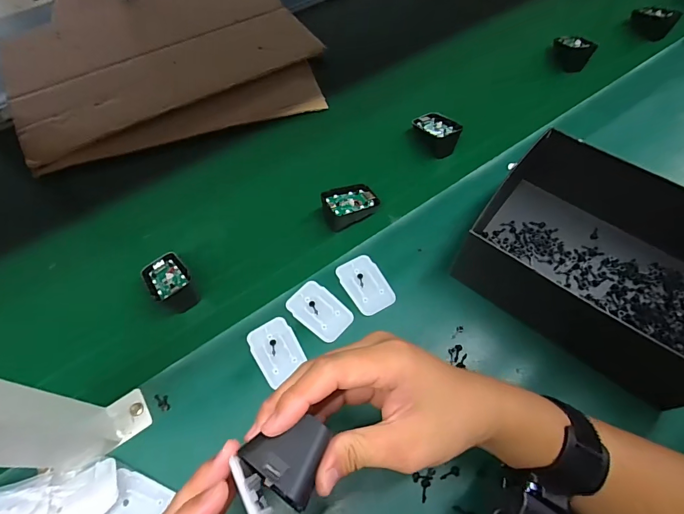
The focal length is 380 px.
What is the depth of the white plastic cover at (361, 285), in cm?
41.8
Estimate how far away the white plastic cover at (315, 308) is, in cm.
40.3
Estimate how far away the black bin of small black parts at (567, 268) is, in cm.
38.8
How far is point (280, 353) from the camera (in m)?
0.38
